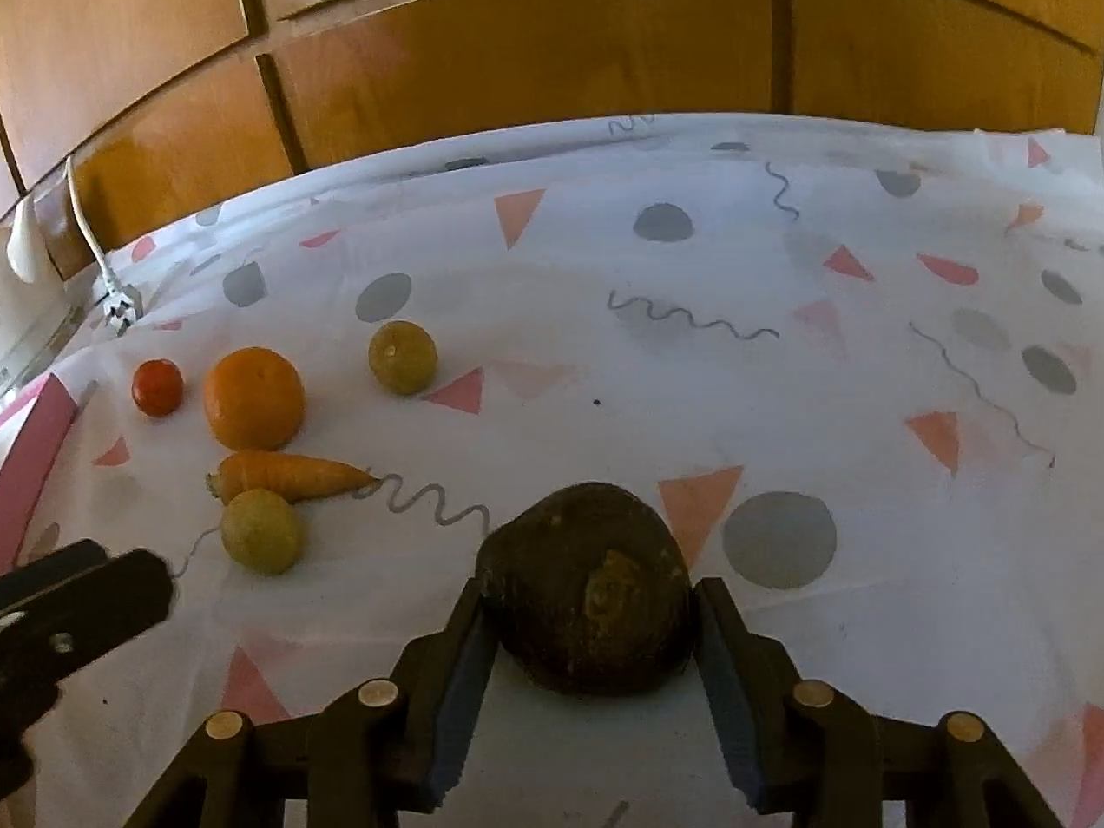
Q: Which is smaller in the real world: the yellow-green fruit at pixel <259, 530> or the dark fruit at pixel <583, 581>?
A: yellow-green fruit
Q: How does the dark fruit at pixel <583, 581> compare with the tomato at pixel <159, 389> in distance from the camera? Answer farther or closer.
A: closer
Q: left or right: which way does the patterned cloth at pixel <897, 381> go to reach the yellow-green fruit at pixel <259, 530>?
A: left
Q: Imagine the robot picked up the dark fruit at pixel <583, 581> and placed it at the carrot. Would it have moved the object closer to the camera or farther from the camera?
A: farther
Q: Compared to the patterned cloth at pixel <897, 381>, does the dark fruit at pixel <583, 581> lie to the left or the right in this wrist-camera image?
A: left
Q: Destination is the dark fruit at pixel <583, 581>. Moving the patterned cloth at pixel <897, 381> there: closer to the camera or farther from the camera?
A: closer
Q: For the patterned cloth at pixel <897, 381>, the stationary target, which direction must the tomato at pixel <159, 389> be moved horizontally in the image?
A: right
